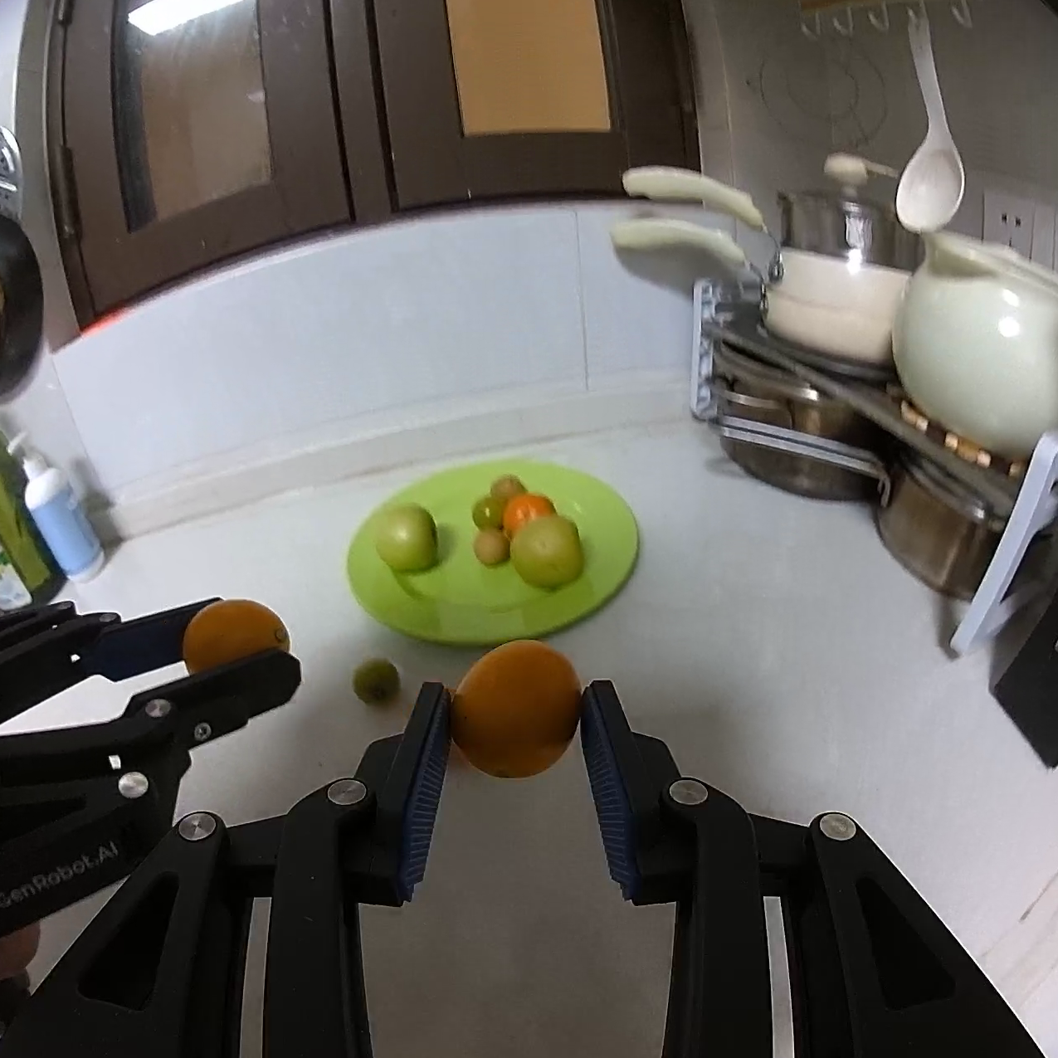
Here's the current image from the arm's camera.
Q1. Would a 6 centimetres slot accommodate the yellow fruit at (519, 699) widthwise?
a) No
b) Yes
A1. b) Yes

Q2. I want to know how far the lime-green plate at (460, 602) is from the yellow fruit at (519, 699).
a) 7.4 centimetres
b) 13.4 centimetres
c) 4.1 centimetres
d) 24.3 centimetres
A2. d) 24.3 centimetres

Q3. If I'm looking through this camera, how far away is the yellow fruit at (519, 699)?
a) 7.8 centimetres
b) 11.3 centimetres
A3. b) 11.3 centimetres

